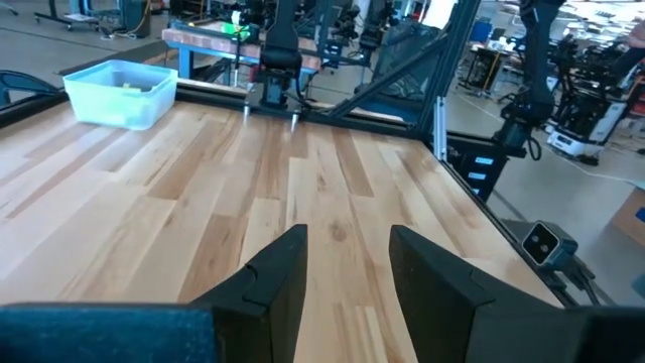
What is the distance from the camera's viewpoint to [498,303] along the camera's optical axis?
0.060m

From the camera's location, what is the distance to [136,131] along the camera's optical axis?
531mm

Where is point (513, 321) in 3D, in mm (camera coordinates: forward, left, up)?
(51, -30, -21)

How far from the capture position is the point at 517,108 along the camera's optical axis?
0.786 meters

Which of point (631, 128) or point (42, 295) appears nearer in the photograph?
point (42, 295)

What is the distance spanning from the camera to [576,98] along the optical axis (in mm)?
3727

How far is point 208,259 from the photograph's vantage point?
318 mm

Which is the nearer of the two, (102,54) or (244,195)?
(244,195)

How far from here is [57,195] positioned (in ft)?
1.166

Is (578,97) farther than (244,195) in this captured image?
Yes

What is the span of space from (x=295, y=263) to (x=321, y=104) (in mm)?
753

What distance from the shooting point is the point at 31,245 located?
29.0 cm

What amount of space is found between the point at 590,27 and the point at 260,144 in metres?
4.603

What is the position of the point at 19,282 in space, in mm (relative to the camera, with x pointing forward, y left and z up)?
(257, 242, -78)

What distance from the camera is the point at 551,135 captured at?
394.7 centimetres

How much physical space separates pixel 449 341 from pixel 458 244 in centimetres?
39.0

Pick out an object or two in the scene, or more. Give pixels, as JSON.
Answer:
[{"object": "clear tray", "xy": [106, 101]}]

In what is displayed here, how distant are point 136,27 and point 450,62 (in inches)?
226.56
